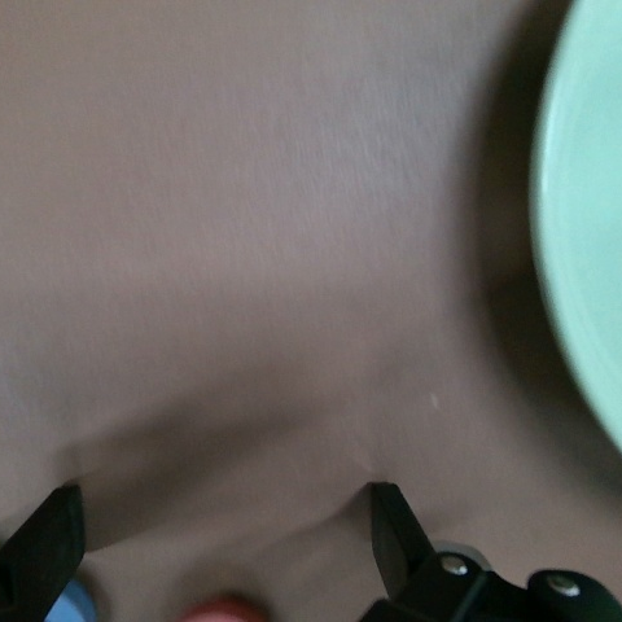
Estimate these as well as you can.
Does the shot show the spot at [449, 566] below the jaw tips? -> yes
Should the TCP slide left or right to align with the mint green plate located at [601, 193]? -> right
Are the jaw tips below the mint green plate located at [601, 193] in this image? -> yes
